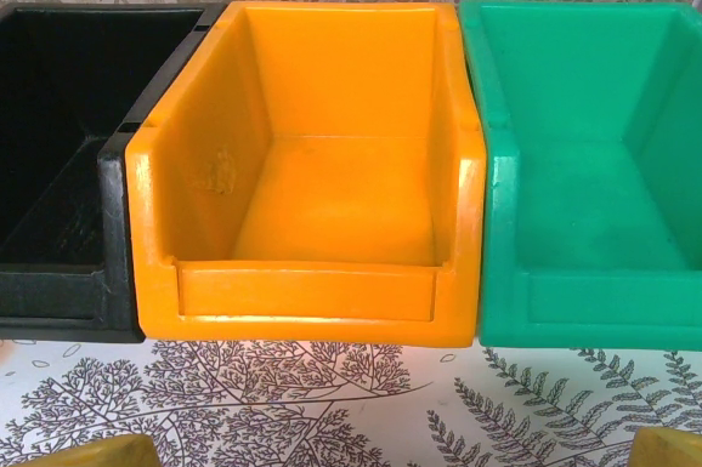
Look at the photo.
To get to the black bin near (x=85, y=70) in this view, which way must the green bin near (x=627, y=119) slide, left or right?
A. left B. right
A.
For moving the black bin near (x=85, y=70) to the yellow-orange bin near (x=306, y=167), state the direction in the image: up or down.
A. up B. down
B.
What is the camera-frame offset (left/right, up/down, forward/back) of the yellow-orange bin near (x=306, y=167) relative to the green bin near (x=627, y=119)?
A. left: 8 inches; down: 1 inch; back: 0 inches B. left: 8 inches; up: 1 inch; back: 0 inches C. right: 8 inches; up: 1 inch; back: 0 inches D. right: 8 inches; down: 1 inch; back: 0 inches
A.
